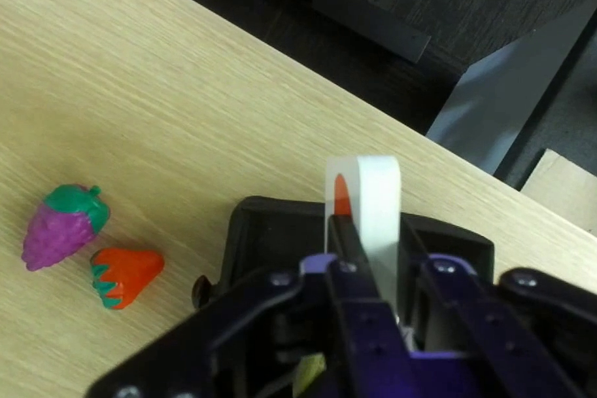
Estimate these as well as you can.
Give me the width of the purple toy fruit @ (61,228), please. 0.043 m
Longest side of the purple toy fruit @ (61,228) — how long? 0.069 m
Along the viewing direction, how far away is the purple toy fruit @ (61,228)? 0.325 m
